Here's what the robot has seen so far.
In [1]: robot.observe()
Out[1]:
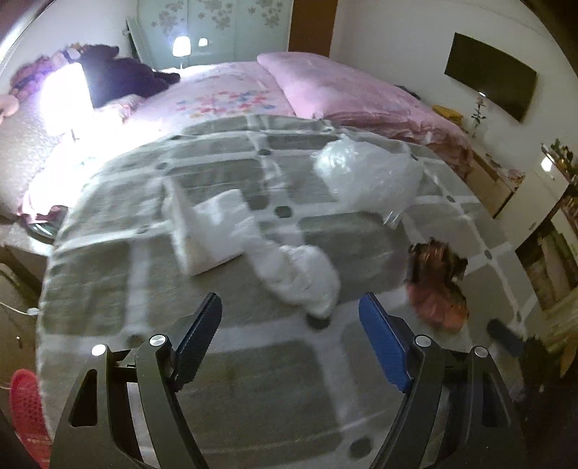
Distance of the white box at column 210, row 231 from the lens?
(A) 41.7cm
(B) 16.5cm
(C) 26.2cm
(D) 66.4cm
(B)
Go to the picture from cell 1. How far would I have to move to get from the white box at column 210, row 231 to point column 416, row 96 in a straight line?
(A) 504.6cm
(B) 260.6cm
(B)
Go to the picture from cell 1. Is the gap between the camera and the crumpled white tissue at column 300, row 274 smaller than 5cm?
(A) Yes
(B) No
(B)
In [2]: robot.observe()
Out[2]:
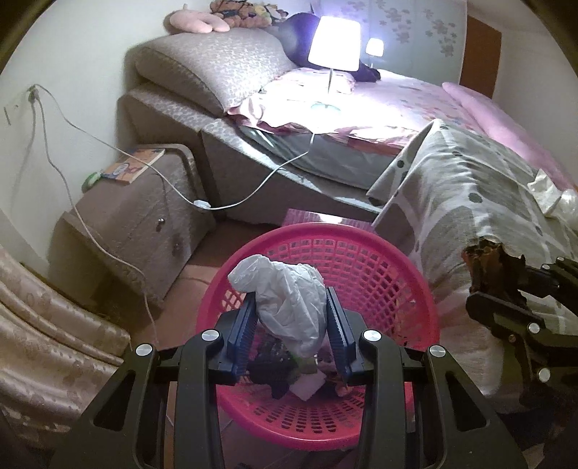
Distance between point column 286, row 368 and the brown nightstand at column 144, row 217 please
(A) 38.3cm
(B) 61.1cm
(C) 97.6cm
(B)
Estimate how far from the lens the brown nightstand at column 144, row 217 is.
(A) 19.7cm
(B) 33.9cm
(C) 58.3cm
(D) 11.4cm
(C)
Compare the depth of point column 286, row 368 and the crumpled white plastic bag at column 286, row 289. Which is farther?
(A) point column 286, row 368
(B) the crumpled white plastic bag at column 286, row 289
(A)
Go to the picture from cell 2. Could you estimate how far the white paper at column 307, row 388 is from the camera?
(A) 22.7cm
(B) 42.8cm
(A)
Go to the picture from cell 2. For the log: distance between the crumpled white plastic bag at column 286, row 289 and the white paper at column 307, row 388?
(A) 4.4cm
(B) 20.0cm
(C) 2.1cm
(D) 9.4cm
(B)
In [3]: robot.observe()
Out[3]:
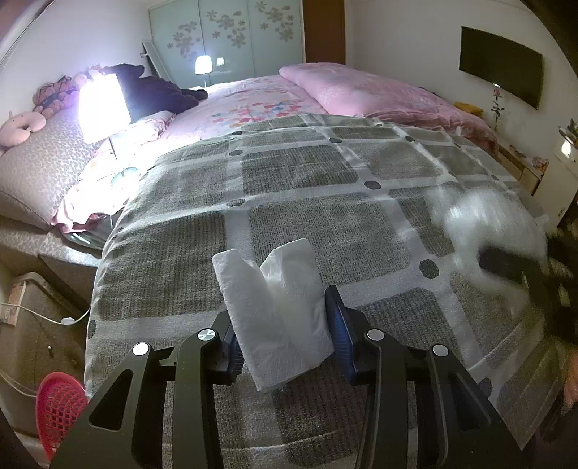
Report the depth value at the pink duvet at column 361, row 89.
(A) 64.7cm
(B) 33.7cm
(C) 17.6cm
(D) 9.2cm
(A)
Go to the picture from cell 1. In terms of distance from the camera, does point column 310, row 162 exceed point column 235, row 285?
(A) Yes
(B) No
(A)
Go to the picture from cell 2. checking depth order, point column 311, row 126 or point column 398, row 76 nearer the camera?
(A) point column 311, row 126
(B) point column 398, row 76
(A)
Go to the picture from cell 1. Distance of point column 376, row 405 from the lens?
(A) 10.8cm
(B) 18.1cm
(A)
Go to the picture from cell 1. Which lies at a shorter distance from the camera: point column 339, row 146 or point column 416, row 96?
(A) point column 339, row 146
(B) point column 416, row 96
(A)
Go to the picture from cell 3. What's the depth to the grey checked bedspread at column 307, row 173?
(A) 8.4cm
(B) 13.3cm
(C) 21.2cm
(C)
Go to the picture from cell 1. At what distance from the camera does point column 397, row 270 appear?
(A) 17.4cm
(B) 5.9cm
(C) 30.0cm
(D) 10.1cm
(A)
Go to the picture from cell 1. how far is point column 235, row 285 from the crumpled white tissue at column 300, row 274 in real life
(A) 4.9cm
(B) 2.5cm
(A)
